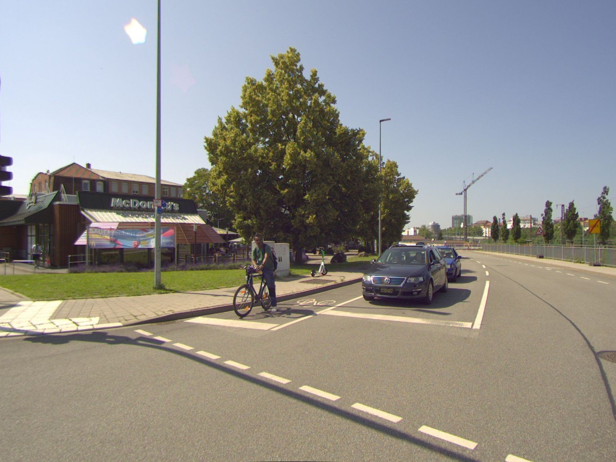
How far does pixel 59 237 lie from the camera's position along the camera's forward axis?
85.1 feet

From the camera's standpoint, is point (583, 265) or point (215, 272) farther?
point (583, 265)

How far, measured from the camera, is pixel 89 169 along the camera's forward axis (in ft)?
230

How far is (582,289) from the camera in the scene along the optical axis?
12137 mm

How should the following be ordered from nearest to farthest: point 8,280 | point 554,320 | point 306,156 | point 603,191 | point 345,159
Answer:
point 554,320 → point 8,280 → point 306,156 → point 345,159 → point 603,191

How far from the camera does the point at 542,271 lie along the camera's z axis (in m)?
19.0

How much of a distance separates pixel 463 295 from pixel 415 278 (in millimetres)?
2028

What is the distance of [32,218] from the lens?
85.3 feet

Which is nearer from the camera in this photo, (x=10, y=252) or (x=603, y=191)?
(x=603, y=191)

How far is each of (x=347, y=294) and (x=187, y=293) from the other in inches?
172

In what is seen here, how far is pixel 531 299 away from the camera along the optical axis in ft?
32.4

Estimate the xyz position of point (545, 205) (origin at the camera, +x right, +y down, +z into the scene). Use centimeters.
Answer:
(2625, -270, 4291)

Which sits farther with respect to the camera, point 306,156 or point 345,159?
point 345,159

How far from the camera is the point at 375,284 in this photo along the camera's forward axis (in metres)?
9.69

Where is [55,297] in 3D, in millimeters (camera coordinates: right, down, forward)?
(-5980, 1506, 8762)

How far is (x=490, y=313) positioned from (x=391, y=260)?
2.92m

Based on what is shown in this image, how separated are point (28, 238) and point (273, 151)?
78.6 ft

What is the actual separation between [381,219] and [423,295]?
29.1 metres

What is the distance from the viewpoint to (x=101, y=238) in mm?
17761

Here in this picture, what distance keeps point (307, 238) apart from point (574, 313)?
13.4 metres

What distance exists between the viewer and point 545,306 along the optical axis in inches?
352

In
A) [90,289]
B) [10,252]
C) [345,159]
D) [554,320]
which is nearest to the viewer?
[554,320]

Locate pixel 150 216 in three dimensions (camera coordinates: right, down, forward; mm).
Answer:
(-12173, -1115, 28865)
